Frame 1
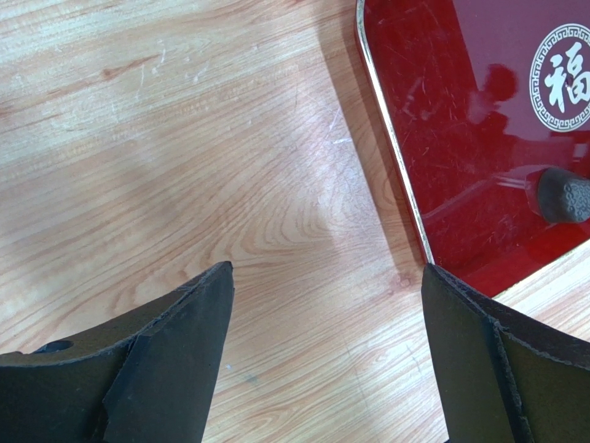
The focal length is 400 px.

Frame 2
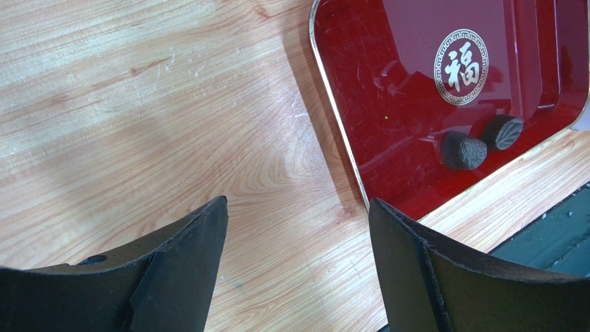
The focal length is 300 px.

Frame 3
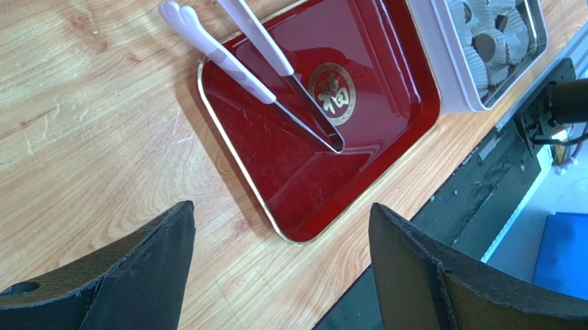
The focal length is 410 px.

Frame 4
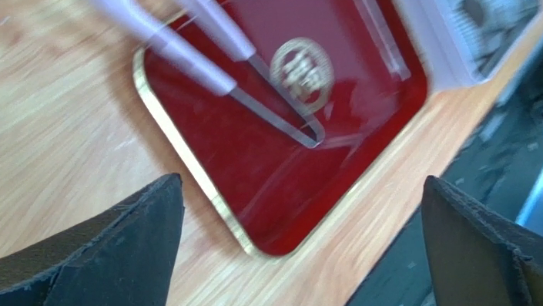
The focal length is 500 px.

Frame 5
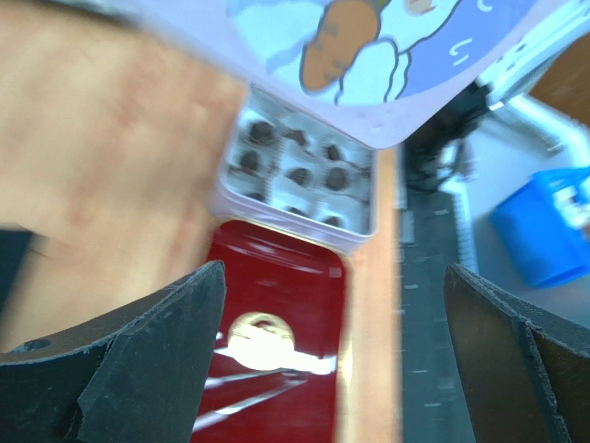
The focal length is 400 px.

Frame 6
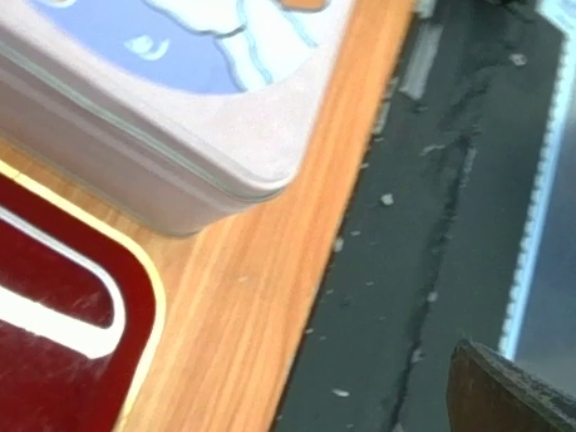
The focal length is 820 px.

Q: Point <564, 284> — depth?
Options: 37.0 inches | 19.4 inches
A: 19.4 inches
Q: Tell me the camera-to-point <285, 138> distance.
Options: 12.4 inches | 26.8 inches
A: 12.4 inches
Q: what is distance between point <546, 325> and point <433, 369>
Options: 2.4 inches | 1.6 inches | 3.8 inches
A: 3.8 inches
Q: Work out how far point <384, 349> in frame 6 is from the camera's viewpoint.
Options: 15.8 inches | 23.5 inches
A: 15.8 inches
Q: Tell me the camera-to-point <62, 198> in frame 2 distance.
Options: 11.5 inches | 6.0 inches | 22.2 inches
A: 6.0 inches
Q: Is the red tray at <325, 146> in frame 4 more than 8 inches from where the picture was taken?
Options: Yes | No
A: Yes
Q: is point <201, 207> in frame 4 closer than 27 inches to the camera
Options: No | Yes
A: Yes
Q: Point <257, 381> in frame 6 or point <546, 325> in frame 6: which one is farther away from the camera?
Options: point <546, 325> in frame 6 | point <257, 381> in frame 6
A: point <546, 325> in frame 6
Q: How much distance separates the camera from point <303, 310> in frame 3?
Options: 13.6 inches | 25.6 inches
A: 13.6 inches
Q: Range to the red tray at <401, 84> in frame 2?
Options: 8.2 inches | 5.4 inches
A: 8.2 inches
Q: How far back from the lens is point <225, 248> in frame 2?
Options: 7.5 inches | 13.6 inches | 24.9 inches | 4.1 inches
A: 7.5 inches
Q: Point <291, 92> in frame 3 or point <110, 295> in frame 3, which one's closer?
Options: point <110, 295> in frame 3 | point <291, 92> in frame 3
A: point <110, 295> in frame 3
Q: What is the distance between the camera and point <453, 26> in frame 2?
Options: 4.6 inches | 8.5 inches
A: 8.5 inches
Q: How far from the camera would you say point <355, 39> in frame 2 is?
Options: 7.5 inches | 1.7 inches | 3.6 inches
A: 7.5 inches
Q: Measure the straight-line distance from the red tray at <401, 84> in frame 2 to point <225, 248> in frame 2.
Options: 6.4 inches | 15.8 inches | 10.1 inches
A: 6.4 inches
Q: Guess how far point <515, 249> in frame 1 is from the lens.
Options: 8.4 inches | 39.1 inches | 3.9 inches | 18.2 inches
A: 8.4 inches
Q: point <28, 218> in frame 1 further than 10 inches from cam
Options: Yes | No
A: No
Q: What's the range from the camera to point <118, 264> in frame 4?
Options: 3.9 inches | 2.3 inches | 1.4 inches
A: 3.9 inches
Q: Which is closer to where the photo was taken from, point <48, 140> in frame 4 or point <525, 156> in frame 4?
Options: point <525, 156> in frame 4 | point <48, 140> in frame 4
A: point <48, 140> in frame 4
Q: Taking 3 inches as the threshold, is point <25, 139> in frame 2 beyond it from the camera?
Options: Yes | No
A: Yes
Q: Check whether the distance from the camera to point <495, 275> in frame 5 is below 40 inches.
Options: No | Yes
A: Yes
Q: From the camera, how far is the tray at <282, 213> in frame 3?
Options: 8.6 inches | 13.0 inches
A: 13.0 inches
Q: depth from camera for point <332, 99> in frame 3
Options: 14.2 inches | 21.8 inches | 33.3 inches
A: 14.2 inches
